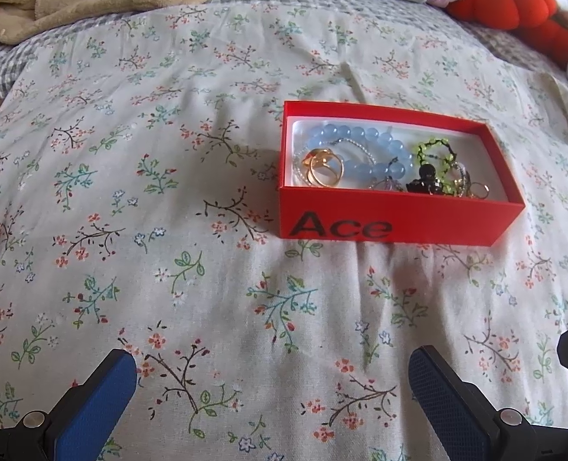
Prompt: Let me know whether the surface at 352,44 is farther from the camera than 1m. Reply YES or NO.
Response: NO

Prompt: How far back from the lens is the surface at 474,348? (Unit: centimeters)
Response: 18.0cm

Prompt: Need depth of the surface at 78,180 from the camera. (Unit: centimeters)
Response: 24.5cm

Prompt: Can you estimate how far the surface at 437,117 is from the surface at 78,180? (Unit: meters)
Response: 0.319m

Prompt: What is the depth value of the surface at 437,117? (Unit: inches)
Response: 9.2in

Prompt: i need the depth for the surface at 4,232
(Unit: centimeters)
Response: 21.4cm

